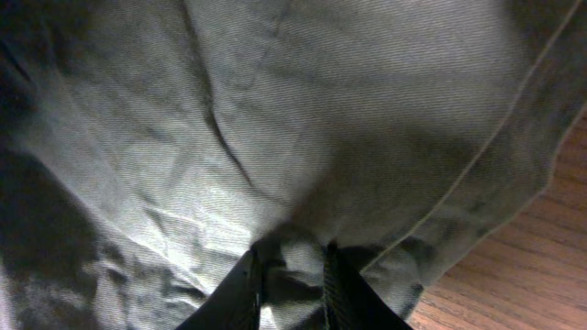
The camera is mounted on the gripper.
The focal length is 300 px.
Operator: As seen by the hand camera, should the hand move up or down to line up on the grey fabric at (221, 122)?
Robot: Up.
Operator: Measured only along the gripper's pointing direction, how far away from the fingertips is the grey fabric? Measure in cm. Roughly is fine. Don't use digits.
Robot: Two centimetres.
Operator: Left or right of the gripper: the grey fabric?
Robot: Left.
